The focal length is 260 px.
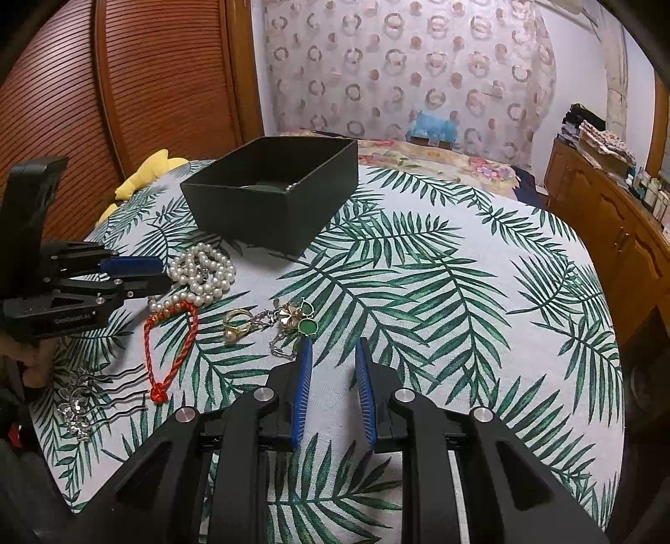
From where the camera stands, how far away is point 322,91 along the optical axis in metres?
1.682

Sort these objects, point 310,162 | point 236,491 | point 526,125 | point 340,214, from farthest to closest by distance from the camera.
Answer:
point 526,125, point 310,162, point 340,214, point 236,491

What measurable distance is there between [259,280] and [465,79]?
2045mm

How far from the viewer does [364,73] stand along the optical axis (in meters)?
1.474

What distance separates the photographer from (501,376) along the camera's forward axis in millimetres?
120

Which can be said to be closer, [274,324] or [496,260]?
[274,324]

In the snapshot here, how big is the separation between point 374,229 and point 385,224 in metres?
0.013

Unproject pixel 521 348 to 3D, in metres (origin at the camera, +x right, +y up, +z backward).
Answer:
(0.120, -0.042, -0.129)

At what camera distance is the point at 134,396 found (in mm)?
120

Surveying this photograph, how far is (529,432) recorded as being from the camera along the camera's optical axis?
0.093m

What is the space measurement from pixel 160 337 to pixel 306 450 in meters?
0.128

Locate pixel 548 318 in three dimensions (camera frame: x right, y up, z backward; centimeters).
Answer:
(15.9, -2.7, -14.0)

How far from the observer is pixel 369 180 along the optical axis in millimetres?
286

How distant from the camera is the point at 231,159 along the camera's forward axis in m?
0.244

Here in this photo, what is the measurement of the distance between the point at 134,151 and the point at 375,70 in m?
1.702

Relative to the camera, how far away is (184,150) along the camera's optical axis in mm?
922

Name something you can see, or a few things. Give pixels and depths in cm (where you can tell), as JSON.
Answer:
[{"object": "black open box", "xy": [273, 209], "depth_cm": 17.0}, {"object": "gold ring", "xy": [237, 325]}, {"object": "red cord bracelet", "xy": [171, 347]}, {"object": "white pearl necklace", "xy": [203, 272]}, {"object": "silver hair comb", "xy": [83, 402]}]

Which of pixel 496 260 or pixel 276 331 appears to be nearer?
pixel 276 331
